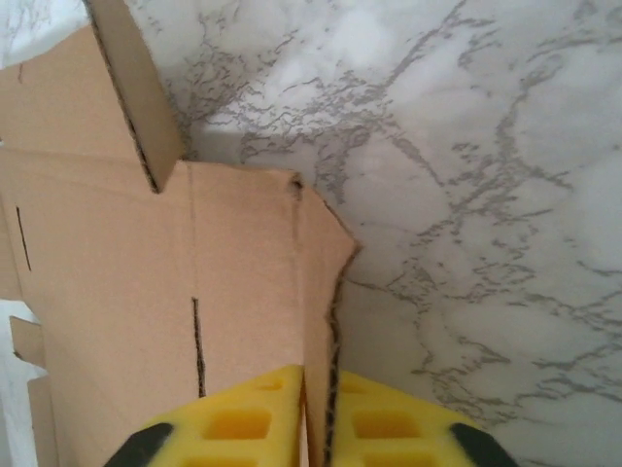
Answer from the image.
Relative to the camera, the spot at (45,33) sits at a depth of 24.3 centimeters.
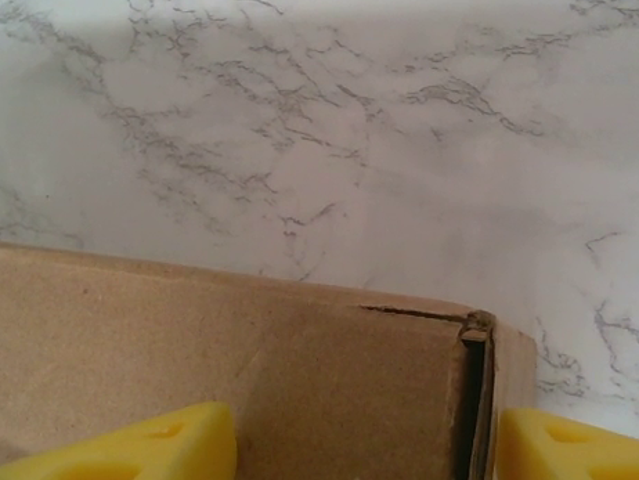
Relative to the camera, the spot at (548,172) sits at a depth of 22.5 centimeters.
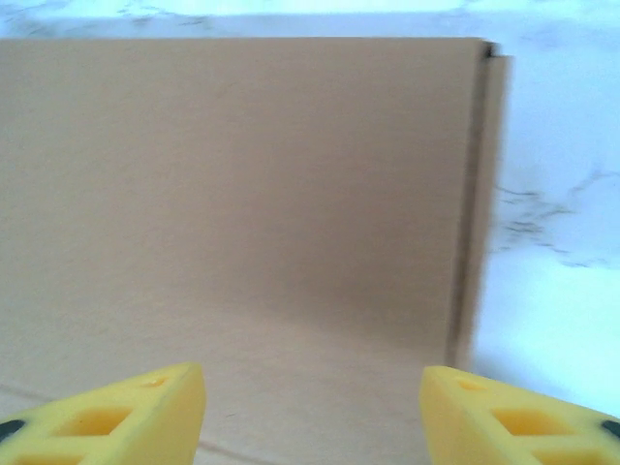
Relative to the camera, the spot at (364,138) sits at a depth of 14.0 centimeters.
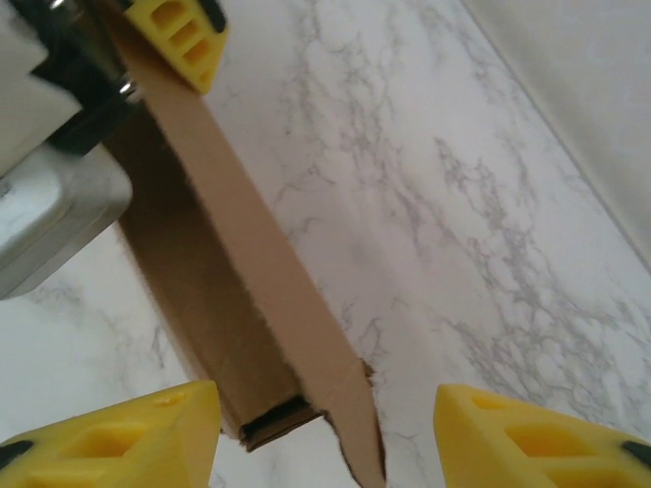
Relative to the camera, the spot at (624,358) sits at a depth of 39.2 centimeters.
